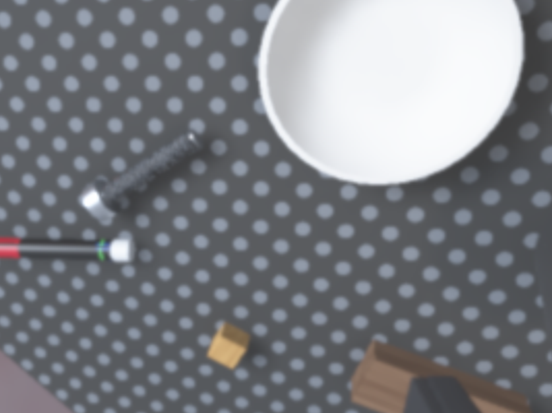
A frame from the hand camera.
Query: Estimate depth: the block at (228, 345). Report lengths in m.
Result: Close to 0.400 m.
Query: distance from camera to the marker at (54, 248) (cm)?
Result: It's roughly 39.1 cm from the lens.
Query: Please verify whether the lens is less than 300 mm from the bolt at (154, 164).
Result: no
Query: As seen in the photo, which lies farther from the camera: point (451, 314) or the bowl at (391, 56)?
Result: That would be point (451, 314).
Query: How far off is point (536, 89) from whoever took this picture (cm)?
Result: Maybe 34.5 cm.
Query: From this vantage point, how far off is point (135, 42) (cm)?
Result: I'd say 35.0 cm.
